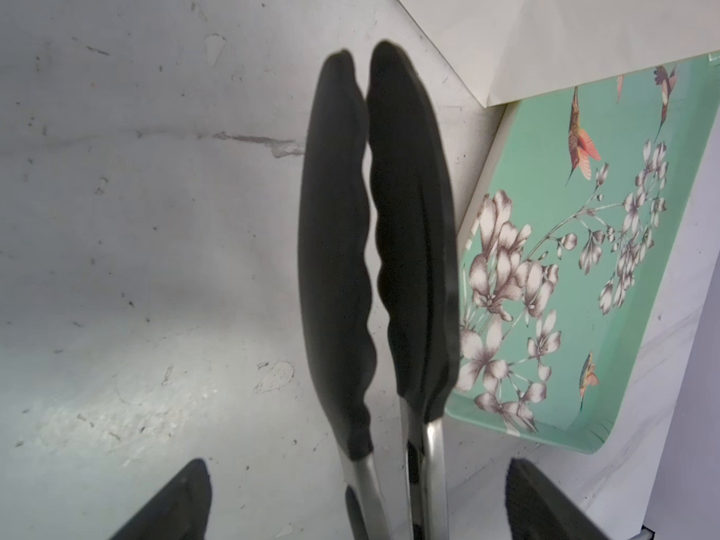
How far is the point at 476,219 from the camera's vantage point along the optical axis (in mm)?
215

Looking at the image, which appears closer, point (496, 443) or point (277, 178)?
point (277, 178)

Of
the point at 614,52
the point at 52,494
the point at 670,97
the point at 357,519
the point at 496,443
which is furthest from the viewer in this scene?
the point at 670,97

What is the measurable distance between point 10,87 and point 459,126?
193 millimetres

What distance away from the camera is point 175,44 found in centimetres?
12.9

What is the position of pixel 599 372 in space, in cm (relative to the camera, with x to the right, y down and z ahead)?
(24.5, 9.8, 36.6)

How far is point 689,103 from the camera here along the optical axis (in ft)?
1.284

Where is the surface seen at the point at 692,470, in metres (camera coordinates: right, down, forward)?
(0.555, 0.314, 0.590)

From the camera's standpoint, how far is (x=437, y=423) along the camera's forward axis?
0.321 feet

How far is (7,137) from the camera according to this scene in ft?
0.358

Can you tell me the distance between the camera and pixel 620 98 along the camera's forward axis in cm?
30.1

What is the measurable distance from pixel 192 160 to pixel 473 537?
0.322 meters

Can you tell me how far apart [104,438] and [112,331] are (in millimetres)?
39

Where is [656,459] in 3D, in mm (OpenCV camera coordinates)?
(460, 275, 550)

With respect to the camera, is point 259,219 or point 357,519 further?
point 259,219

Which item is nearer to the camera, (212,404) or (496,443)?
(212,404)

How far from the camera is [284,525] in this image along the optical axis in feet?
0.602

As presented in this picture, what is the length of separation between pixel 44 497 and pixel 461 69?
255 mm

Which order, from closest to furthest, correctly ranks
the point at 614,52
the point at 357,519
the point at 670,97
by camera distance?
the point at 357,519 < the point at 614,52 < the point at 670,97

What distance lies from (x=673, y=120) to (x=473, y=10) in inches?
13.65

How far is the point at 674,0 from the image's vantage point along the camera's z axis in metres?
0.129

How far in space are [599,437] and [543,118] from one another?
305mm

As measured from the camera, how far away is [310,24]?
155 millimetres
